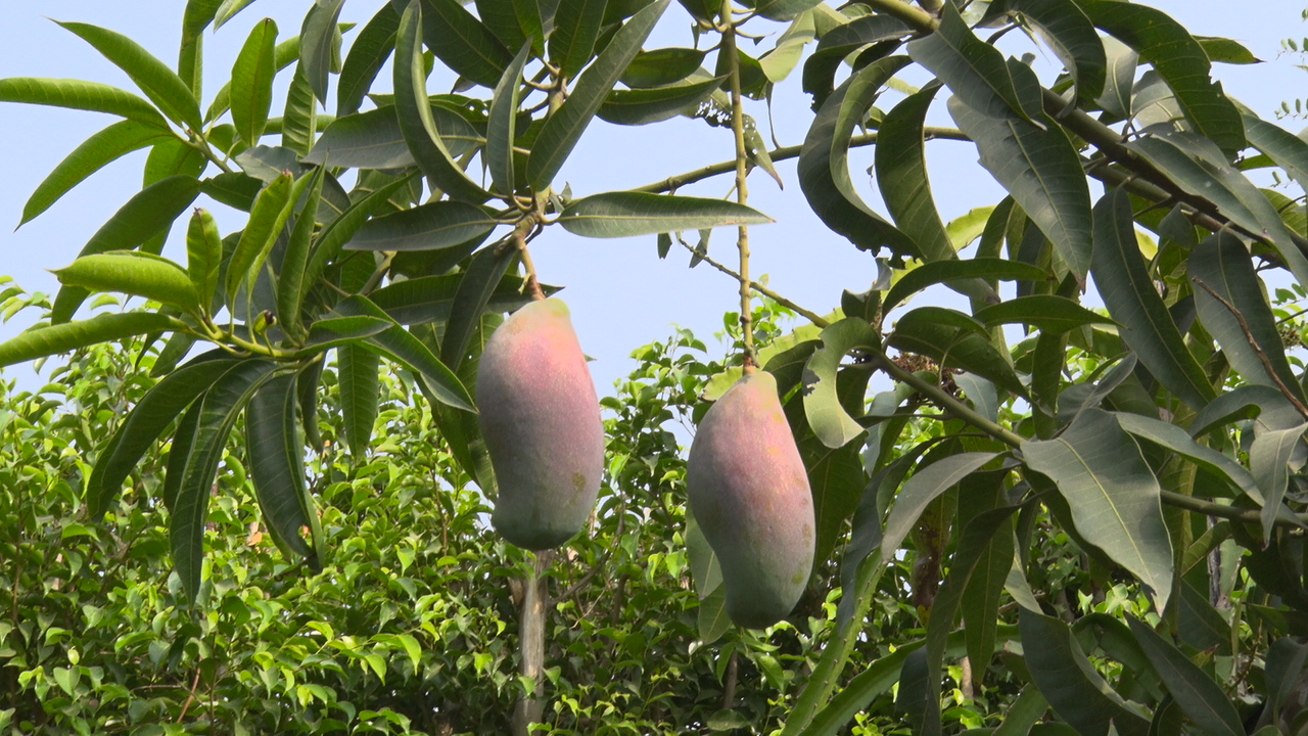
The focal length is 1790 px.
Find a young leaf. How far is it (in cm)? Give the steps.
Location: (653, 215)
Edges: (559, 215), (771, 218)
Span in the image = √((771 - 559)² + (218 - 215)²) = 212 px
Physical span ≈ 13.9 cm
Distance from the camera = focal length · physical span / span in the image = 1790 · 13.9 / 212 = 117.4 cm
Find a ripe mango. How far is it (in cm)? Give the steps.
Location: (753, 501)
Edges: (738, 382), (766, 627)
Span in the image = √((766 - 738)² + (627 - 382)²) = 247 px
Physical span ≈ 14.1 cm
Distance from the camera = focal length · physical span / span in the image = 1790 · 14.1 / 247 = 102.2 cm
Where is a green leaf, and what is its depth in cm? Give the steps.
Location: (208, 466)
Edges: (182, 587), (239, 362)
Span in the image = √((239 - 182)² + (587 - 362)²) = 232 px
Physical span ≈ 16.4 cm
Distance from the camera = focal length · physical span / span in the image = 1790 · 16.4 / 232 = 126.5 cm
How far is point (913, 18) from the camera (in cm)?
133.8
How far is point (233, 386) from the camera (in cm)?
125.5
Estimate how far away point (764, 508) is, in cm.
102.1
